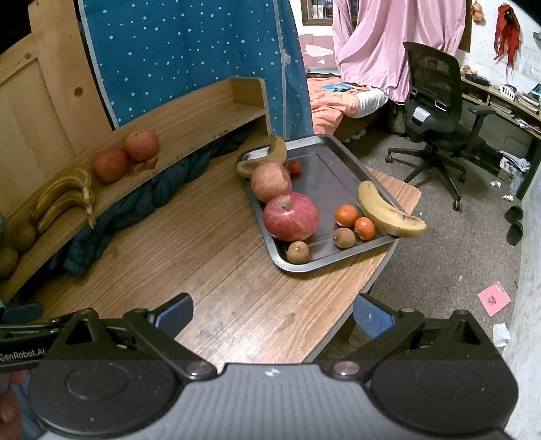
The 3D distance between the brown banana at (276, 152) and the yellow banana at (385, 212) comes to 9.1 inches.
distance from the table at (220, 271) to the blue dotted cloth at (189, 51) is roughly 18.5 inches
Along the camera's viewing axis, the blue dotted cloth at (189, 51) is 16.3 inches out.
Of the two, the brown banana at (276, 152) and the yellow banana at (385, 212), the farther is the brown banana.
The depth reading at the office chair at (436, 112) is 42.0 inches.
